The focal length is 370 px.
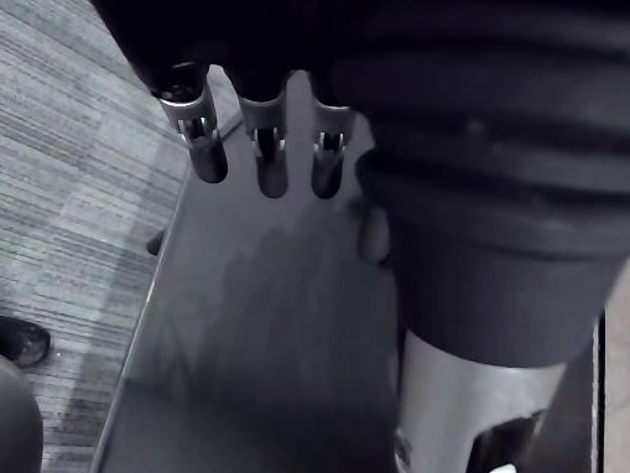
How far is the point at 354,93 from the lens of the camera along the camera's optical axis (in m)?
0.06

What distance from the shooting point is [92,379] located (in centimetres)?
56.8

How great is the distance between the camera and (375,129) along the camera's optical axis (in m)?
0.06

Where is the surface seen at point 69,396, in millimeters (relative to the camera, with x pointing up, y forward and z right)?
(-225, 550, -342)

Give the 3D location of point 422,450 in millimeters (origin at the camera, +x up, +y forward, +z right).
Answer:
(-46, 79, 23)

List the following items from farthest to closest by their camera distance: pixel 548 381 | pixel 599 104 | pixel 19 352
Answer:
pixel 19 352 → pixel 548 381 → pixel 599 104

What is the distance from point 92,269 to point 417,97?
24.90 inches

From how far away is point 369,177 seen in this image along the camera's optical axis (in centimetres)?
6.4

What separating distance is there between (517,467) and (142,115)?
0.69 m

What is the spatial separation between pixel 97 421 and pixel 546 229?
68.1 cm

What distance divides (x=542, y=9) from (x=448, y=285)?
39 millimetres

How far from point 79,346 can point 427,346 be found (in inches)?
24.59

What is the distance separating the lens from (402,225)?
0.06 metres

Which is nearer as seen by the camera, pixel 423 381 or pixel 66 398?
pixel 423 381

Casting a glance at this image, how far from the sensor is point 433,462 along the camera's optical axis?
7.8 centimetres

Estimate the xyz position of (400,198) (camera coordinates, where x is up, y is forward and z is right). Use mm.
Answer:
(6, 59, 14)

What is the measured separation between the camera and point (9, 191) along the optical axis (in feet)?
1.76

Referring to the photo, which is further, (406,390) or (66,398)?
(66,398)

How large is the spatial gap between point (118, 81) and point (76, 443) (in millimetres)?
544

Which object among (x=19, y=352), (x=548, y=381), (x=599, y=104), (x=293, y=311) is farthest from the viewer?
(x=19, y=352)

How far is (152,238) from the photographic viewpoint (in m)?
0.63

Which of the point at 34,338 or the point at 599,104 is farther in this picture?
the point at 34,338

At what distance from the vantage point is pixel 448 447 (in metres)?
0.07
